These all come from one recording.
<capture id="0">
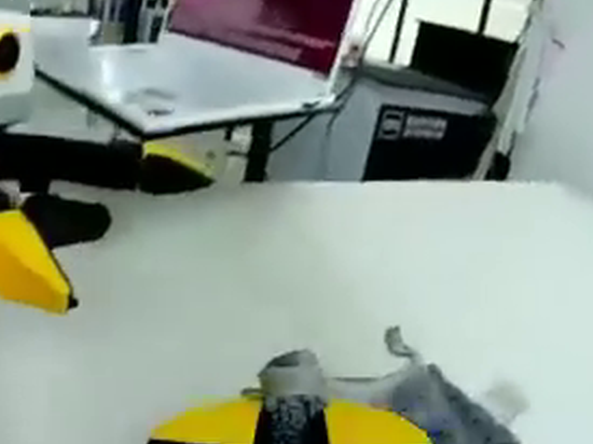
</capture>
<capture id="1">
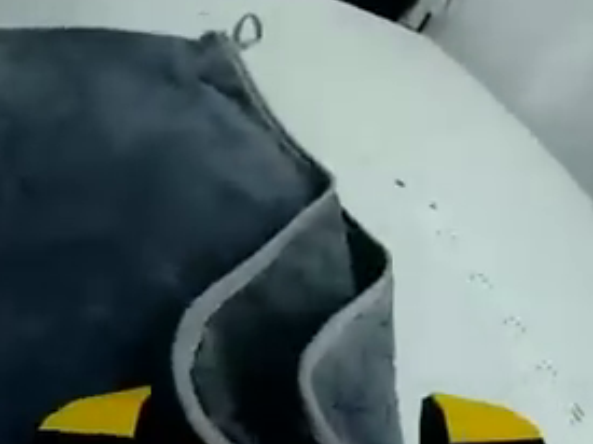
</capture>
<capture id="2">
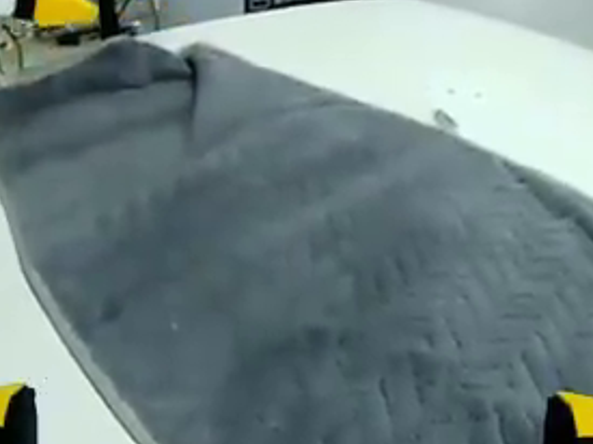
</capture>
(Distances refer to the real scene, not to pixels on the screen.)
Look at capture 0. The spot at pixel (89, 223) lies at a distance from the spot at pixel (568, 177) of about 2608 mm.
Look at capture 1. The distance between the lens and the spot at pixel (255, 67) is 375 mm.
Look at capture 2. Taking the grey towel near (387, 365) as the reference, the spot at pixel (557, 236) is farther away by 72 mm.
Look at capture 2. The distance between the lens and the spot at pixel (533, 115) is 445 mm.
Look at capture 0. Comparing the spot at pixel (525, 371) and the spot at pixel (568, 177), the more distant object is the spot at pixel (568, 177).
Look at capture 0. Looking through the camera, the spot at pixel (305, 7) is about 506 mm away.
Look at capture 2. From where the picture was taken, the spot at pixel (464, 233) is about 268 mm away.
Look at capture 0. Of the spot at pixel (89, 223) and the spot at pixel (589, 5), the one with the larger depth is the spot at pixel (589, 5).
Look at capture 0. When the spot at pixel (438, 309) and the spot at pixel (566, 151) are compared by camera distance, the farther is the spot at pixel (566, 151).
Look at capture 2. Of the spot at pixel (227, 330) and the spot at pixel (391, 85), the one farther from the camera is the spot at pixel (391, 85).
